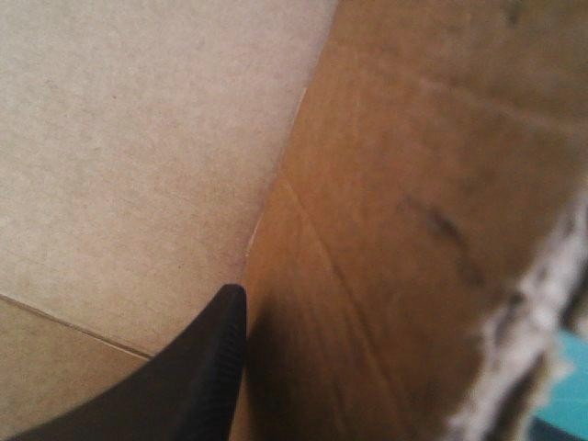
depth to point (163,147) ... 15.7 centimetres
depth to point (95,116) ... 15.8 centimetres
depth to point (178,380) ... 7.5 centimetres
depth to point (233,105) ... 15.3 centimetres
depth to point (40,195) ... 16.7 centimetres
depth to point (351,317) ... 8.2 centimetres
